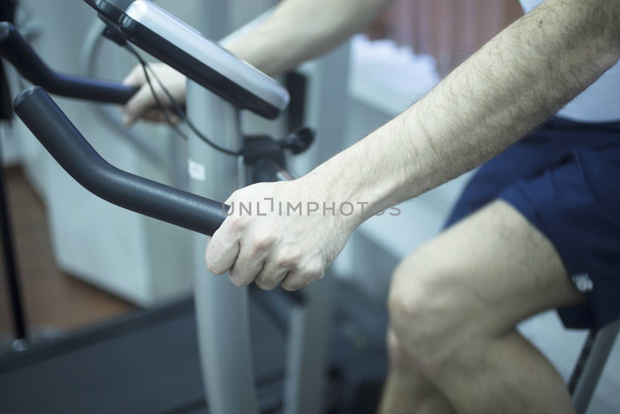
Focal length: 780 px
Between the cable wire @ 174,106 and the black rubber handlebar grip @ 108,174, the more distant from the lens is the cable wire.
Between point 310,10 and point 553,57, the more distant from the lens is point 310,10.
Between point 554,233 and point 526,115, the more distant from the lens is point 554,233.
